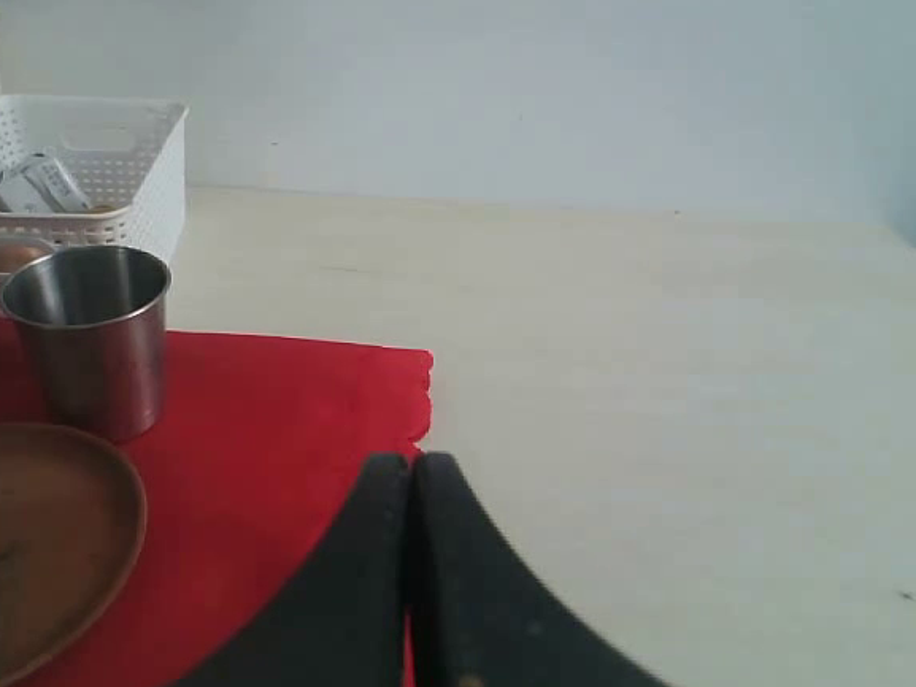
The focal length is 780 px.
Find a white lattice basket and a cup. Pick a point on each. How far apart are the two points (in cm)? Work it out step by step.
White lattice basket: at (119, 145), depth ≈ 62.3 cm
Cup: at (84, 307), depth ≈ 40.9 cm
Offset in the image plane ≈ 13.8 cm
Depth offset = 62.3 - 40.9 = 21.4 cm
Total distance = √(offset in the image plane² + depth offset²) = √(13.8² + 21.4²) = 25.5 cm
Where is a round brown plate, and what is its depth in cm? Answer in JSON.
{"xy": [24, 514], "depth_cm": 34.8}
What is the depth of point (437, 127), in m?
0.66
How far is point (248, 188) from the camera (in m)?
0.69
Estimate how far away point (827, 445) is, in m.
0.44
